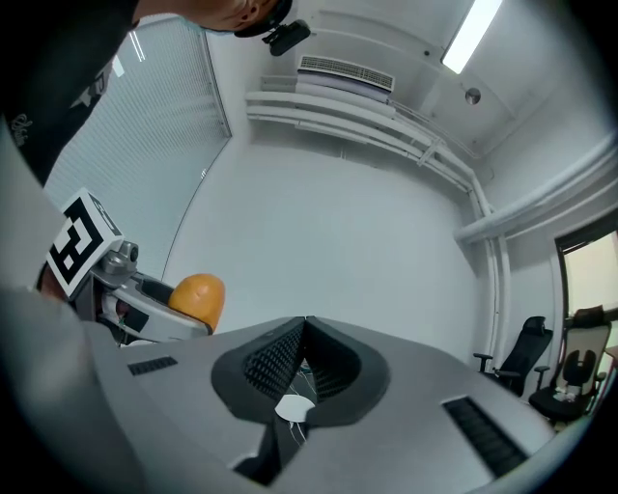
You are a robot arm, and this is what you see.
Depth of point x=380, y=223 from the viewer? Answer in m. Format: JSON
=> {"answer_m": 1.283}
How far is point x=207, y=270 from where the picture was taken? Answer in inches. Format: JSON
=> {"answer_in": 38.2}
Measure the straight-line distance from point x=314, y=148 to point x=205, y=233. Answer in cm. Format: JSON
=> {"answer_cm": 143.4}
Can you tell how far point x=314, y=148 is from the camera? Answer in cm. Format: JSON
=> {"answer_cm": 149.2}
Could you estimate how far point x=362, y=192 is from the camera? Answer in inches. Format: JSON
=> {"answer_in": 53.8}
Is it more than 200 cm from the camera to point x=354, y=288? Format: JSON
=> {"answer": false}
